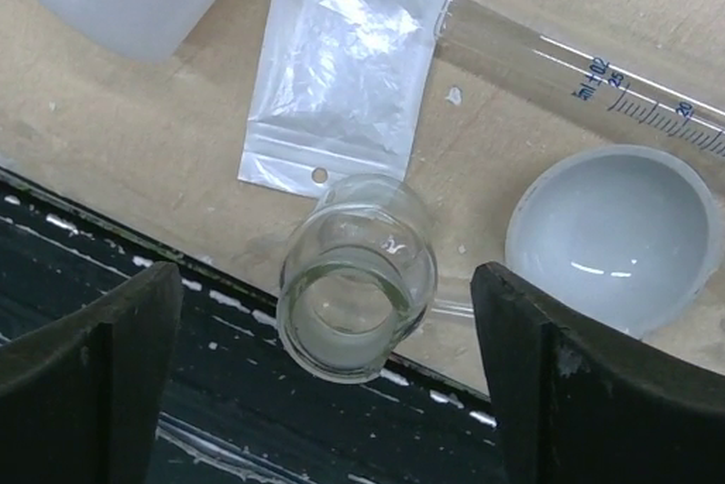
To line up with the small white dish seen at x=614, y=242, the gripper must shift right.
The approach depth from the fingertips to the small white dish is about 37 millimetres.
